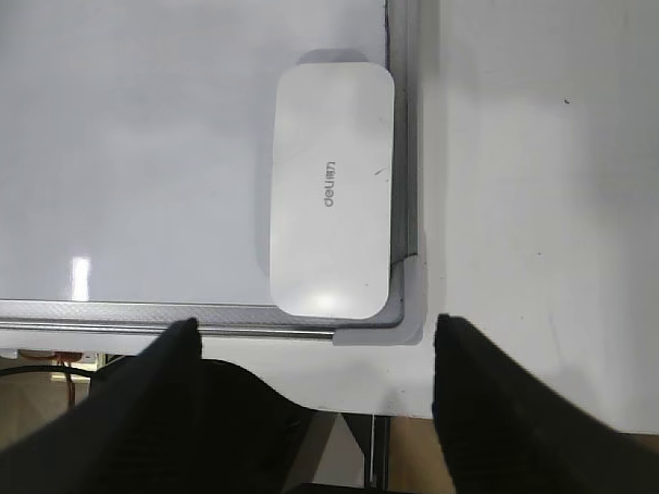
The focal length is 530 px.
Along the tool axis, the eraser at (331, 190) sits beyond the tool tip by 148 mm.
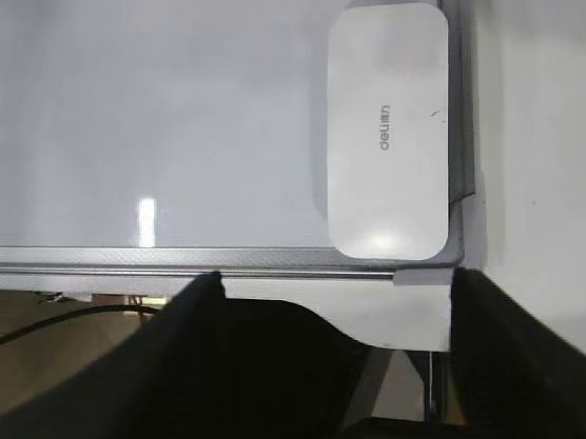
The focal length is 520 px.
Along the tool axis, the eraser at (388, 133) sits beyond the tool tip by 143 mm.
